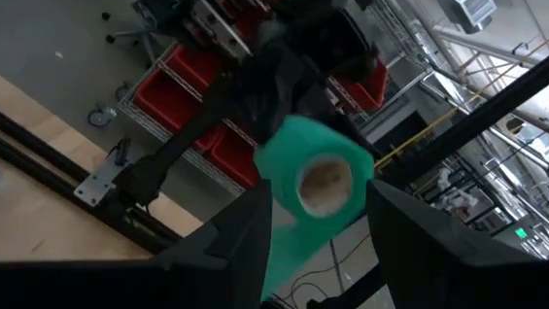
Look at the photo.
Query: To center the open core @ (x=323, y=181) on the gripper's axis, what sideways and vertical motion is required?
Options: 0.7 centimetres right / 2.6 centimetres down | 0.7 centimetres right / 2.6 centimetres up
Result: 0.7 centimetres right / 2.6 centimetres down
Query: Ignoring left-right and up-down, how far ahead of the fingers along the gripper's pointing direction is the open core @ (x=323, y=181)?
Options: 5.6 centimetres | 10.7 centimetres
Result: 5.6 centimetres
